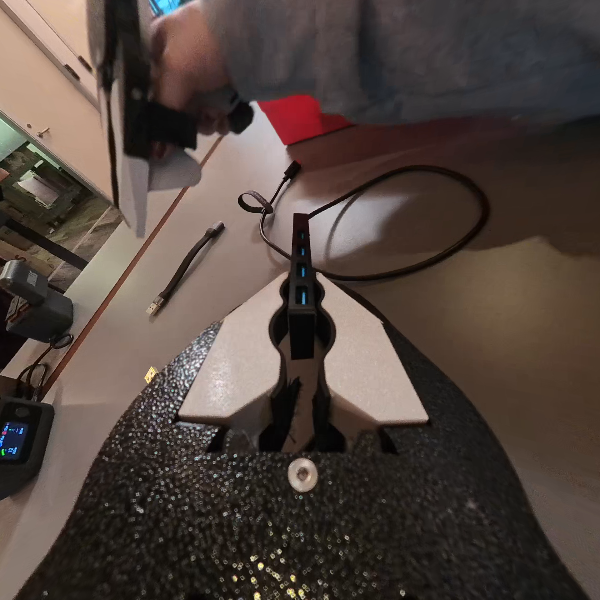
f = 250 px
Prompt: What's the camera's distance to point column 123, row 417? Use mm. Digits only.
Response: 64

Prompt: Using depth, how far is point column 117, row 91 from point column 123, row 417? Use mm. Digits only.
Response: 197

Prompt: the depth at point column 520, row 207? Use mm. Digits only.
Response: 167

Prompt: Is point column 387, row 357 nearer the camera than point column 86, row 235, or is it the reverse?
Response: point column 387, row 357

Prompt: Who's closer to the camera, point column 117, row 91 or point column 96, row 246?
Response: point column 117, row 91

